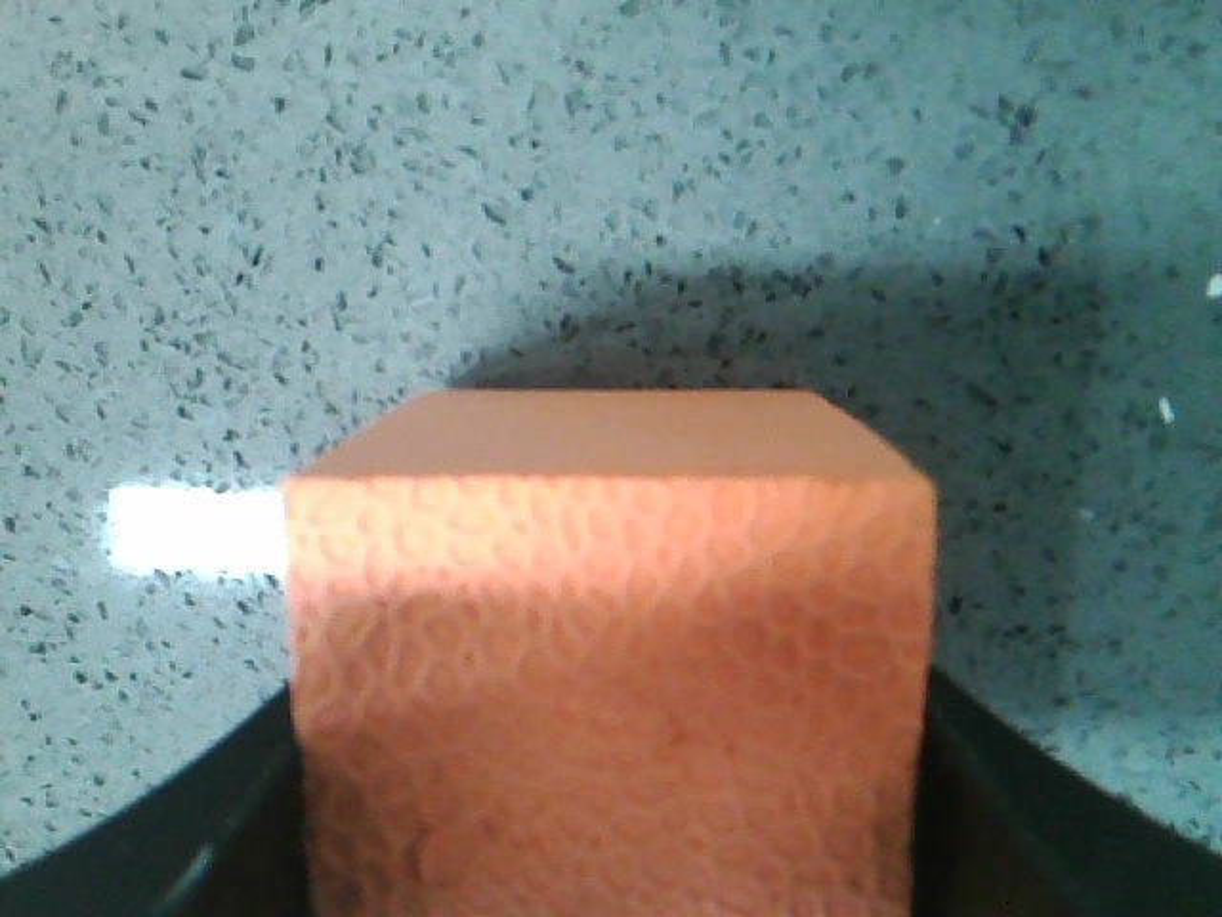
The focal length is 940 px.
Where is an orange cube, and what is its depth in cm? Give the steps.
Pixel: (613, 629)
Opposite edges: (293, 653), (928, 653)
Span in the image = 928 − 293 = 635 px
True span ≈ 5.8 cm
Distance = focal length × true span ÷ span in the image = 940 × 5.8 ÷ 635 = 8.6 cm
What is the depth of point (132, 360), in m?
0.154
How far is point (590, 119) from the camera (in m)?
0.141
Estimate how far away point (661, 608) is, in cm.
8.5
